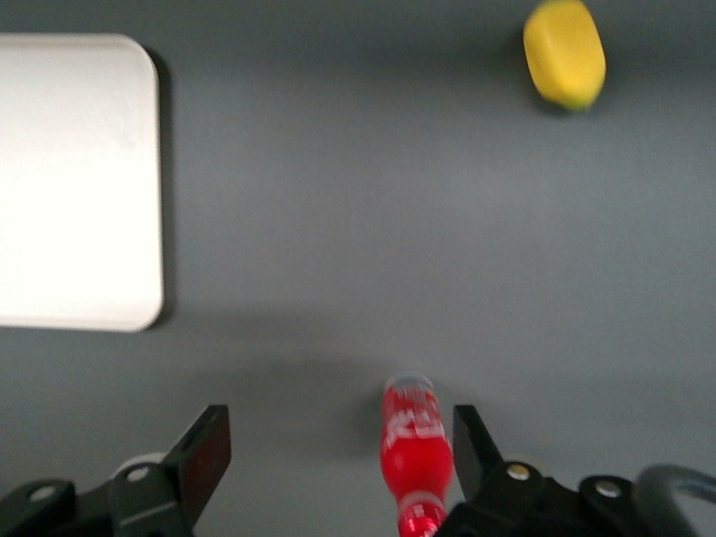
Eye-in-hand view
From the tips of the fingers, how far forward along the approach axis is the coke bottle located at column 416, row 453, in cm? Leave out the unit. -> 12.4
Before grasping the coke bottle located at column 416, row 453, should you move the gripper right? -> Yes
